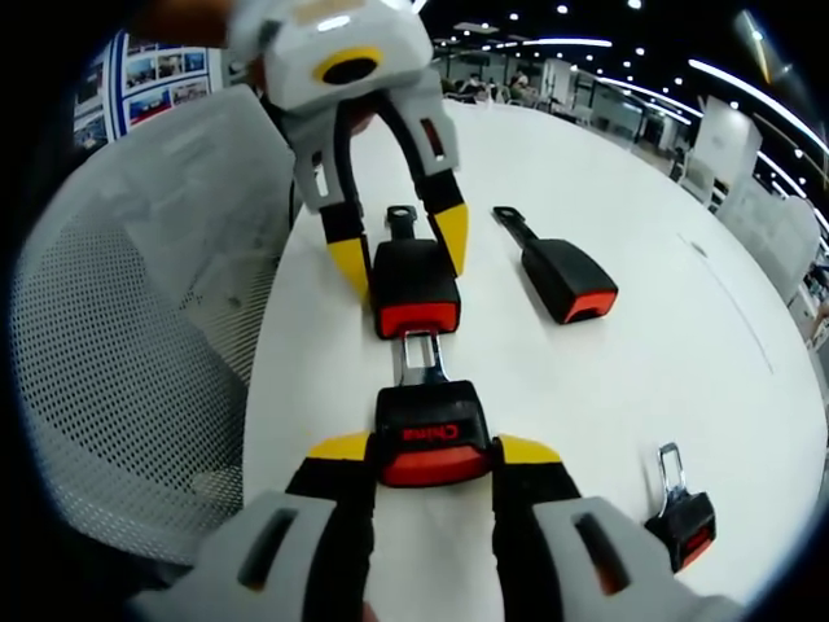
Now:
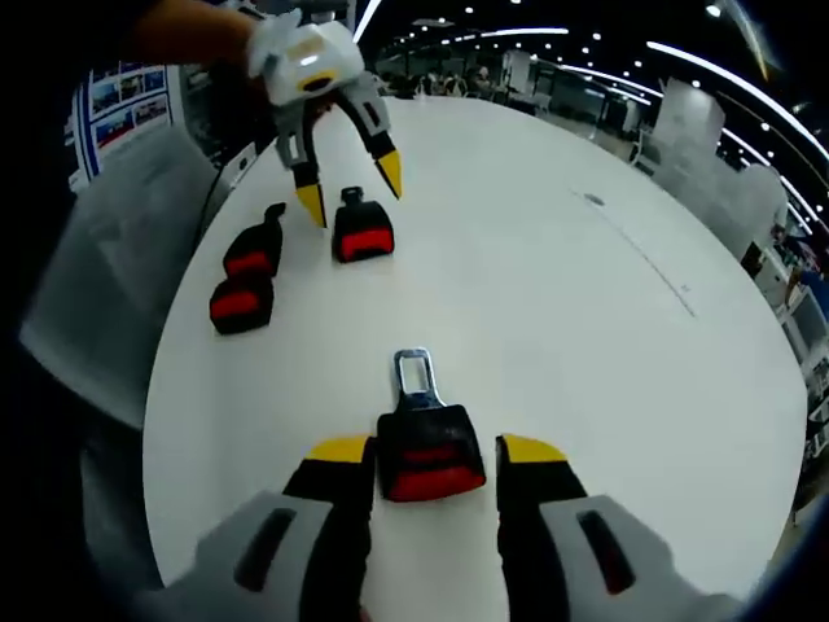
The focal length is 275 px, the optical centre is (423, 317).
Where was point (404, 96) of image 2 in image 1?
[465, 100]
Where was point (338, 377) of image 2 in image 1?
[599, 486]
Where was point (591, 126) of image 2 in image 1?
[628, 141]
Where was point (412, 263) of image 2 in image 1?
[619, 328]
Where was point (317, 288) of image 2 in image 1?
[535, 359]
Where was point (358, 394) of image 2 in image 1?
[618, 499]
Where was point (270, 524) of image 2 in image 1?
on the gripper
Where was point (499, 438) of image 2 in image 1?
on the gripper
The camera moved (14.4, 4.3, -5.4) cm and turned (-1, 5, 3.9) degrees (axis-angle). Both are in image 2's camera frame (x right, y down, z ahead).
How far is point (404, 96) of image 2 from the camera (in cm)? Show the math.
Match in image 1: (465, 100)
Lens distortion: too large to triangulate
Estimated depth ≈ 114.7 cm
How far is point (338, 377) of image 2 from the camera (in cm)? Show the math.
Match in image 1: (599, 486)
Lens distortion: too large to triangulate
Estimated depth ≈ 16.7 cm
